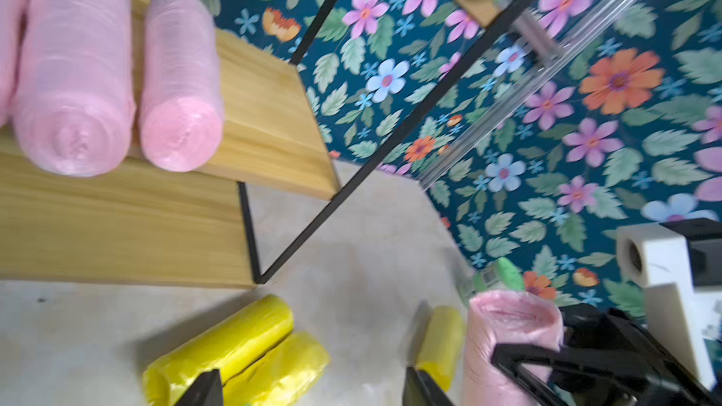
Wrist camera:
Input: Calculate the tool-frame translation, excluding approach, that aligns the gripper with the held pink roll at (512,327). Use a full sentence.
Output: To center the held pink roll at (512,327) on the tool axis, the gripper moves 12.8 centimetres to the right and 7.9 centimetres down.
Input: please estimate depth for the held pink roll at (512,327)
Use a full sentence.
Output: The held pink roll at (512,327) is at a depth of 21.6 centimetres.
